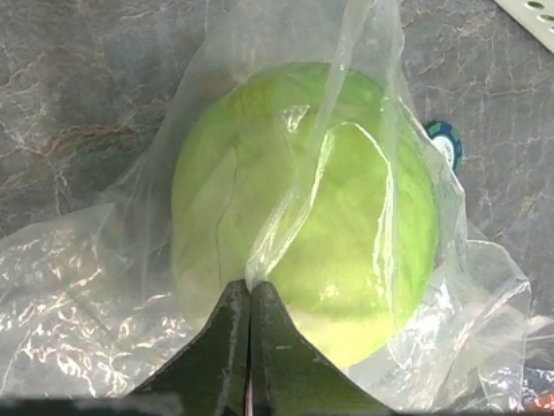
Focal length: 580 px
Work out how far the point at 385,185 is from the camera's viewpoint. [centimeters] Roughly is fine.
It's about 15 cm away.
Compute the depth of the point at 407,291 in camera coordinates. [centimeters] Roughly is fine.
It's roughly 16 cm from the lens.
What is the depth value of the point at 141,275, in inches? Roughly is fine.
Close to 8 in.
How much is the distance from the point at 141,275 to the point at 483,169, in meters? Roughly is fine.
Looks like 0.22 m.
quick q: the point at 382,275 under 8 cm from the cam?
no
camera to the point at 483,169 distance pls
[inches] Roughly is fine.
13 in from the camera.
